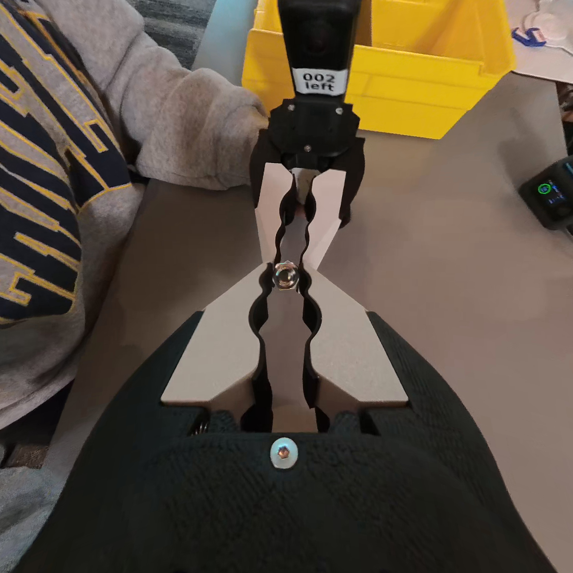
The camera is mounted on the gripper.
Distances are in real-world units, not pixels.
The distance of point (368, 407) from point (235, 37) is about 21.5 inches.
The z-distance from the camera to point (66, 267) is 8.6 inches.
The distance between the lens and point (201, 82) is 10.2 inches.
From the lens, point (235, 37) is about 15.1 inches away.
